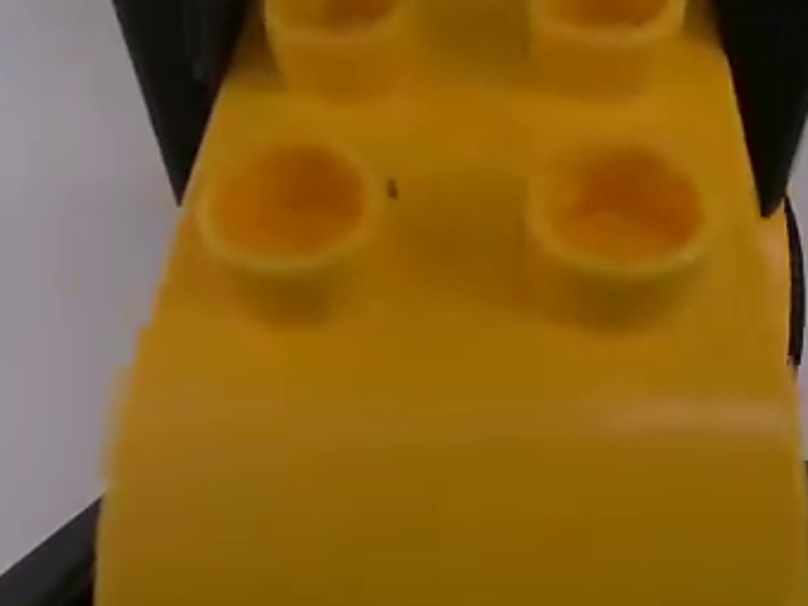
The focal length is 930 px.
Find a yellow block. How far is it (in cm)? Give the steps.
Pixel: (458, 485)
Edge pixels: (139, 349), (782, 349)
Apparent span = 782 - 139 = 643 px
Physical span: about 3.7 cm
Depth = focal length * physical span / apparent span = 930 * 3.7 / 643 = 5.4 cm
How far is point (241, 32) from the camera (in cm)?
6.9
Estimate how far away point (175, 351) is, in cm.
5.1
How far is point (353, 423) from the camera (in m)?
0.050
